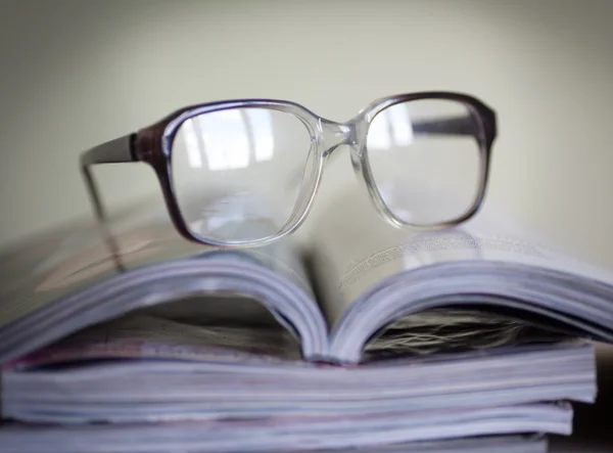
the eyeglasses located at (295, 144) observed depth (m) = 0.36
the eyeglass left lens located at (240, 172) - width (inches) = 2
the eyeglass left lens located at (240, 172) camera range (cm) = 36
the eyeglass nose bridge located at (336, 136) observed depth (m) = 0.36
